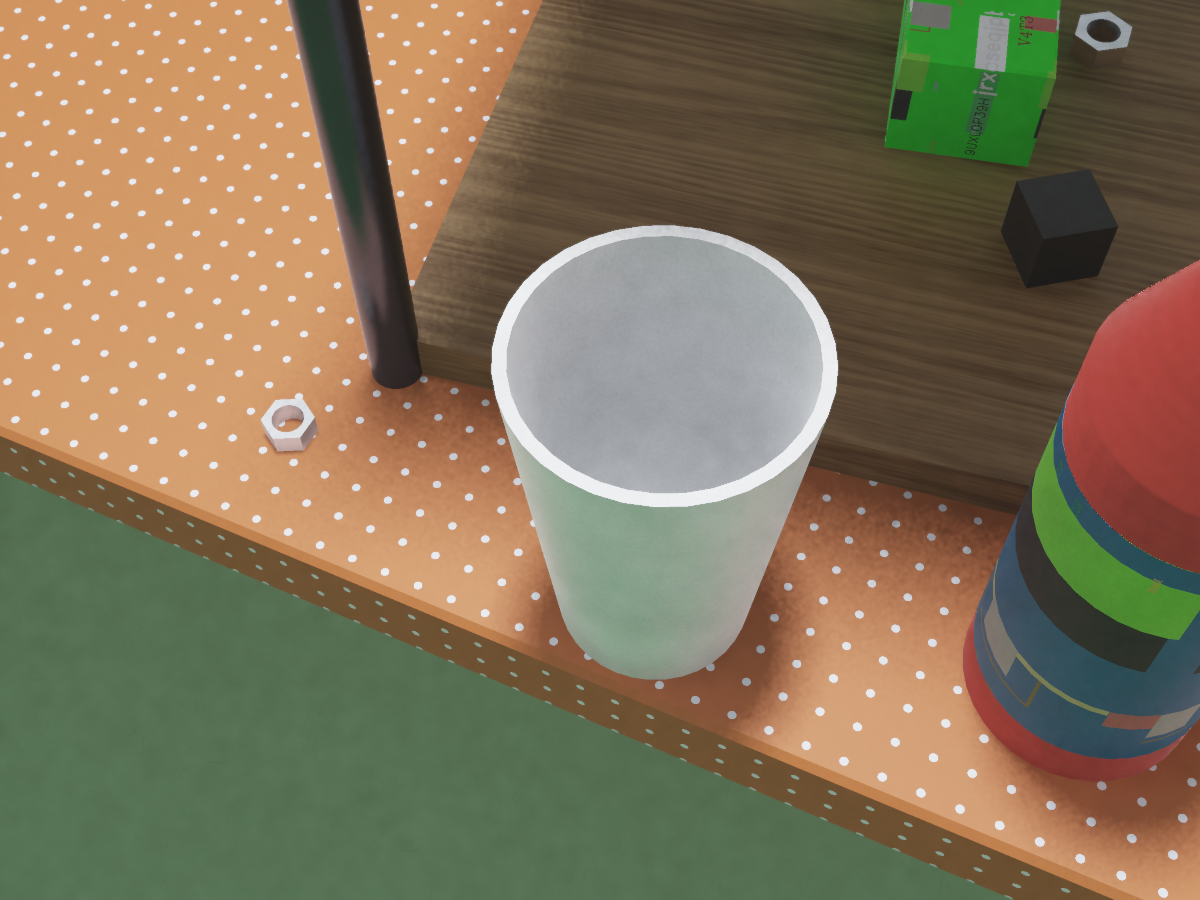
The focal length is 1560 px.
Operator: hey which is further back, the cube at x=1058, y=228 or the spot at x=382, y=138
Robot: cube at x=1058, y=228
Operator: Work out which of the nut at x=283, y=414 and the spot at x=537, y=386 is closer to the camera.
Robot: spot at x=537, y=386
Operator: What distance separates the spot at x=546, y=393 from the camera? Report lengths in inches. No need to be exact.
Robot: 14
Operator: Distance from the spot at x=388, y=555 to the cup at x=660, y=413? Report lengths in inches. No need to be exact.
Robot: 3
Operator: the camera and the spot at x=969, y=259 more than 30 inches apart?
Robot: no
